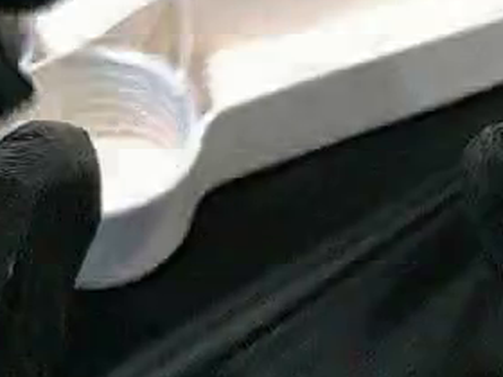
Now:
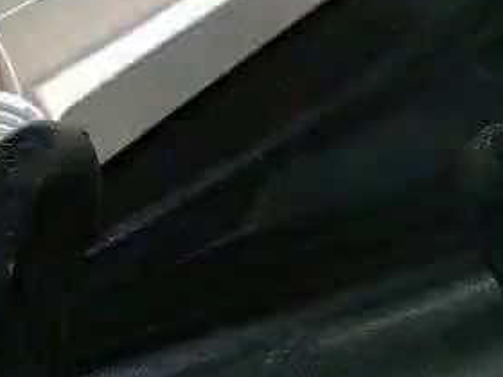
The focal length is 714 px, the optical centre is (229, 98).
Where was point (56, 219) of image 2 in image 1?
on the gripper
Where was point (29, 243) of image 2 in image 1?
on the gripper
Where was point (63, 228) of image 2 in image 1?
on the gripper
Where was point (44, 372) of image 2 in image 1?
on the gripper
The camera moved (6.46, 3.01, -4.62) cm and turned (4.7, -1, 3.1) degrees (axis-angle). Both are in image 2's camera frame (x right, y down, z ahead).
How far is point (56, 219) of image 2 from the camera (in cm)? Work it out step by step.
Match in image 1: it moves with the camera, so can't triangulate
Depth by eye: about 7.9 cm
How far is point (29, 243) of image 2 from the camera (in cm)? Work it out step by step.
Match in image 1: it moves with the camera, so can't triangulate
Depth by eye: about 7.2 cm
